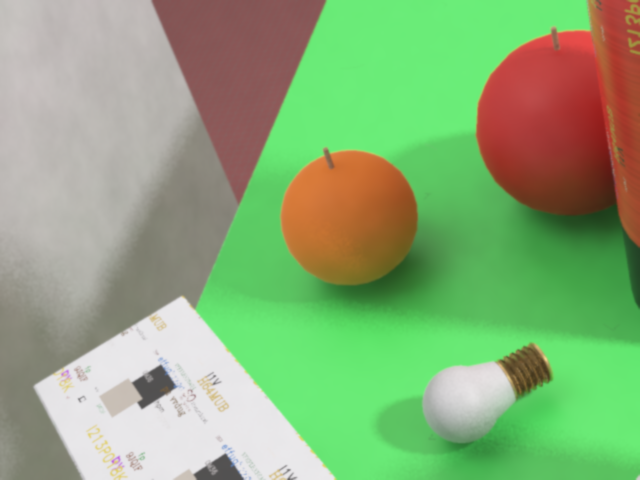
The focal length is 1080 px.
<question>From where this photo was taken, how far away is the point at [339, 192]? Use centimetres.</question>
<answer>45.8</answer>
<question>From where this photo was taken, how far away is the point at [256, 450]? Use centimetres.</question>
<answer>32.1</answer>
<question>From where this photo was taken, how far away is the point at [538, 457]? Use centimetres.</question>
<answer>39.0</answer>
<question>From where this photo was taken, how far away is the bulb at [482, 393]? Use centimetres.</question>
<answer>39.0</answer>
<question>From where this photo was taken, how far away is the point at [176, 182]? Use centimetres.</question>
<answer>102.3</answer>
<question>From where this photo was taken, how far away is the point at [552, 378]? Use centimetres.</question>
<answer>40.1</answer>
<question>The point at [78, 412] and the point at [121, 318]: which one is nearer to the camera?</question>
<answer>point at [78, 412]</answer>
